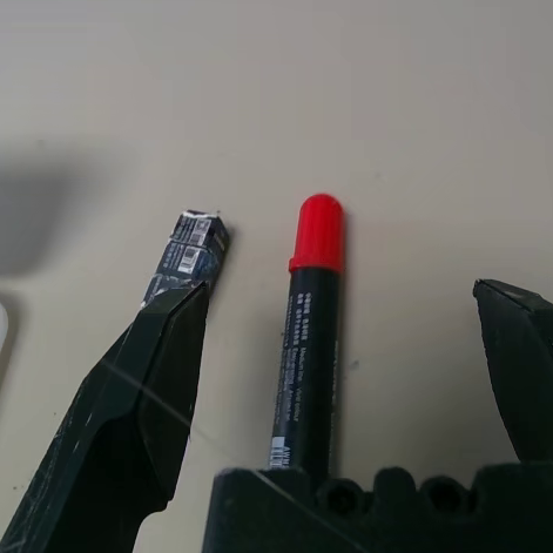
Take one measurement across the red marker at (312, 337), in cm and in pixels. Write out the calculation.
True span ≈ 1.8 cm
Opposite edges: (283, 335), (339, 340)
Apparent span = √((339 − 283)² + (340 − 335)²) = 56 px
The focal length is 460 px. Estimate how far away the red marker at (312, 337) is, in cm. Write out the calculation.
Depth = focal length × true span ÷ apparent span = 460 × 1.8 ÷ 56 = 14.8 cm
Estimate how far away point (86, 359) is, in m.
0.161
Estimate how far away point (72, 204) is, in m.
0.191
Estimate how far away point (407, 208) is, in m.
0.176
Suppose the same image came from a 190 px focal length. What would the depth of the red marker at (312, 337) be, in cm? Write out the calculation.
Depth = focal length × true span ÷ apparent span = 190 × 1.8 ÷ 56 = 6.1 cm
